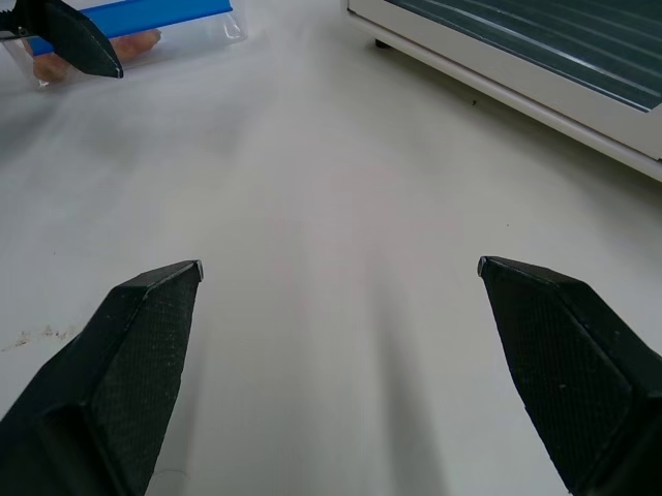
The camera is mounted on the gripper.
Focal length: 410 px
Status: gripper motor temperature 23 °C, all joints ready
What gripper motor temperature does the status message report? The gripper motor temperature is 23 °C.
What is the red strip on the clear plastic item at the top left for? The strip is blue, not red
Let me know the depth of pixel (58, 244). 8.4 inches
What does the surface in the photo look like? A plain, pale, smooth surface
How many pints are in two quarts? Four pints
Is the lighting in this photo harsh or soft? Soft and fairly dim
